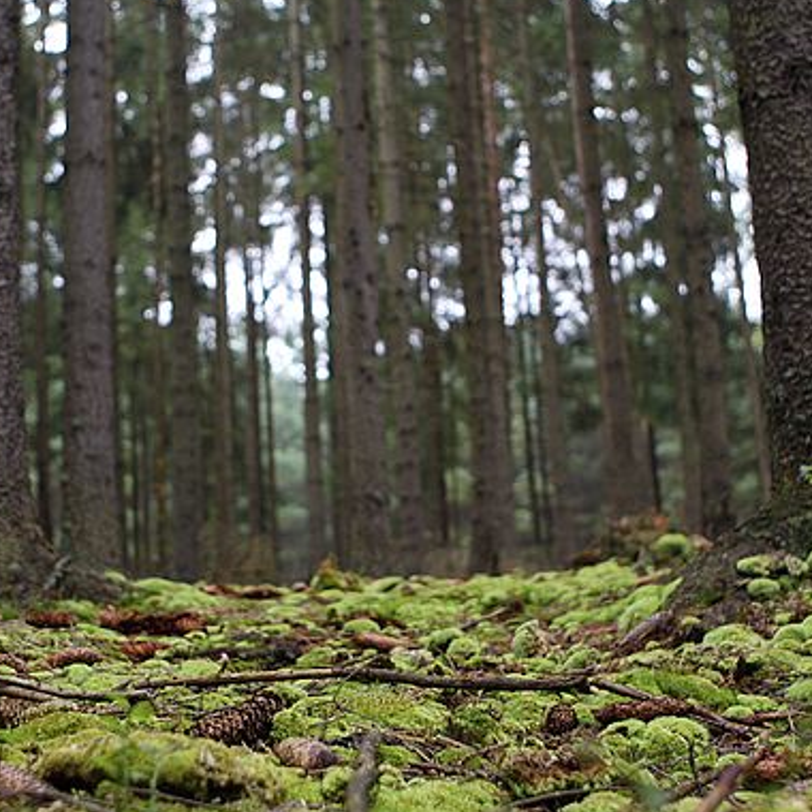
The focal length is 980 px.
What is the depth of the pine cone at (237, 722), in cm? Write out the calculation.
Edge pixels: (193, 735), (284, 700)
Real size ~ 25.0 cm
Size in pixels = sqrt((284 - 193)**2 + (735 - 700)**2) = 97 px
Depth = focal length * real size / size in pixels = 980 * 25.0 / 97 = 252.6 cm
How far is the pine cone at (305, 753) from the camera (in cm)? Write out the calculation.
Edge pixels: (273, 753), (337, 756)
Real size ~ 15.1 cm
Size in pixels = sqrt((337 - 273)**2 + (756 - 753)**2) = 64 px
Depth = focal length * real size / size in pixels = 980 * 15.1 / 64 = 231.2 cm
